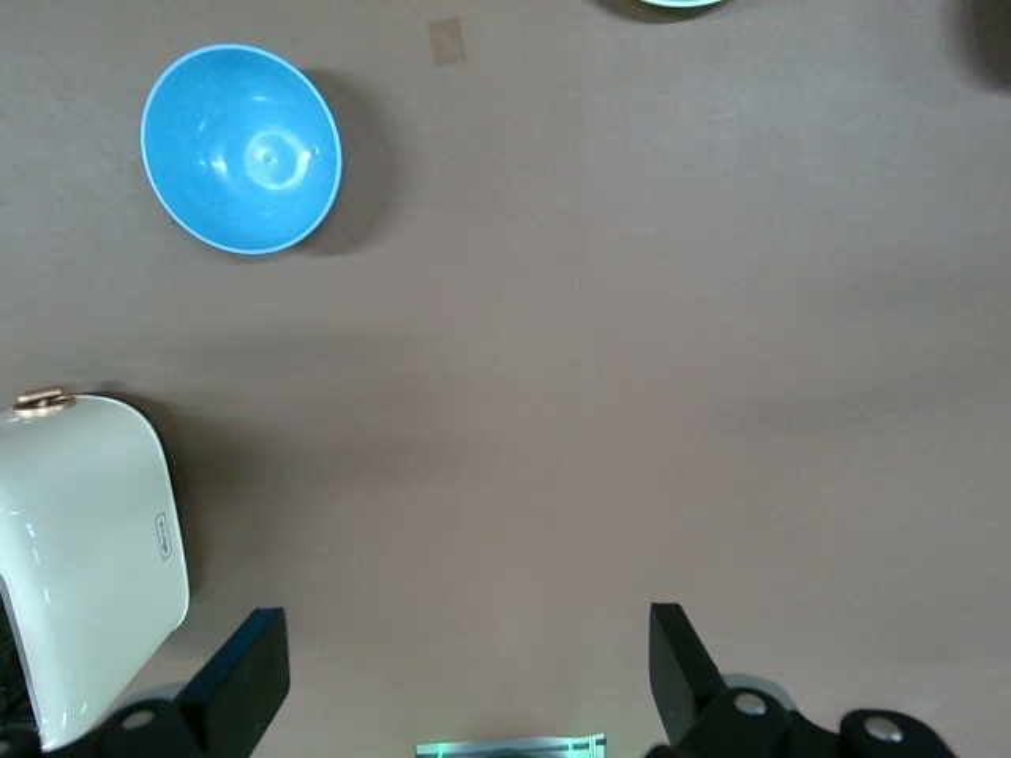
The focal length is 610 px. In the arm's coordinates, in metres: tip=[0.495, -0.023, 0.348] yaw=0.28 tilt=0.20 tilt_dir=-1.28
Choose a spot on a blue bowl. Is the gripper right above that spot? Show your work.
Blue bowl: pixel (240, 141)
Going straight down, the gripper lands at: (495, 338)
Gap right in the picture ~ -0.186 m
Gap up in the picture ~ 0.156 m
Picture right, in the arm's axes = (cos(yaw), sin(yaw)) = (cos(0.28), sin(0.28)) = (0.961, 0.276)
Picture up, in the arm's axes = (-sin(yaw), cos(yaw)) = (-0.276, 0.961)
Move = gap right * picture right + gap up * picture up = -0.186 * (0.961, 0.276) + 0.156 * (-0.276, 0.961) = (-0.222, 0.099) m
Goal = tip + move = (0.495, -0.023) + (-0.222, 0.099) = (0.273, 0.076) m
Distance to move = sqrt((-0.222)**2 + 0.099**2) = 0.243 m
Lined up (within 0.02 m)? 0.243 >= 0.02, so no
